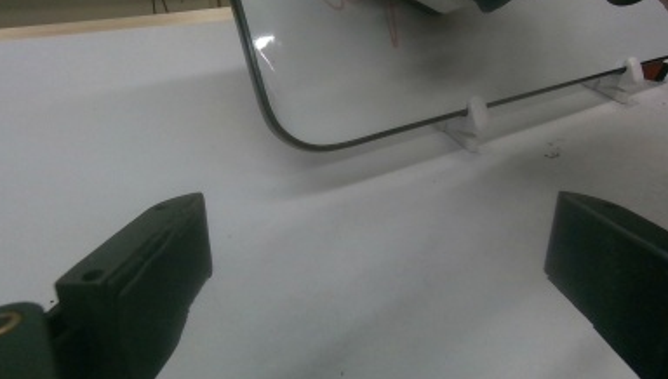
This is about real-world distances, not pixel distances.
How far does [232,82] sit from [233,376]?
22.3 centimetres

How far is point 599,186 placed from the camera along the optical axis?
0.762 ft

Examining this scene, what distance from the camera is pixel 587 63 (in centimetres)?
27.7

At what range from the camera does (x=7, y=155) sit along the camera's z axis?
0.739 feet

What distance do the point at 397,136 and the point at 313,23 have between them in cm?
9.7

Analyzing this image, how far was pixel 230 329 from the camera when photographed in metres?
0.158

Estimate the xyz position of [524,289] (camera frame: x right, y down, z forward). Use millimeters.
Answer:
(90, 47, 177)

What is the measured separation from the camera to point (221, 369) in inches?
5.75

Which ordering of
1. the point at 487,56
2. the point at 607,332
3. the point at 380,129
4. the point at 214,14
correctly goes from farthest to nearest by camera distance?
the point at 214,14 > the point at 487,56 > the point at 380,129 > the point at 607,332

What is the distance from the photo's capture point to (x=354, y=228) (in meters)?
0.199

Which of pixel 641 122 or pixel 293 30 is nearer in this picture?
pixel 293 30

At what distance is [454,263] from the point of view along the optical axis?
18.6 cm

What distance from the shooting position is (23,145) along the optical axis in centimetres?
23.3

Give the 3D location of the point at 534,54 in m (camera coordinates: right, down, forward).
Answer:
(0.139, -0.093, 0.256)

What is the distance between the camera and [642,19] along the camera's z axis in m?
0.300

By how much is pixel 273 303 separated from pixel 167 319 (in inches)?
3.82

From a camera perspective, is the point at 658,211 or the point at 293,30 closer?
the point at 293,30

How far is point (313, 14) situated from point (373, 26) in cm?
3.5

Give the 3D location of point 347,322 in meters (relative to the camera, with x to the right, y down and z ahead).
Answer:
(0.006, 0.057, 0.162)

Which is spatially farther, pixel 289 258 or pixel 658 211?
pixel 658 211

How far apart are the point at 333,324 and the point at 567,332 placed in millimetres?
102

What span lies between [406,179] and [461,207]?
3.6 centimetres

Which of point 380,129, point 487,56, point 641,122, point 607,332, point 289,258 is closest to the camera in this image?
point 607,332
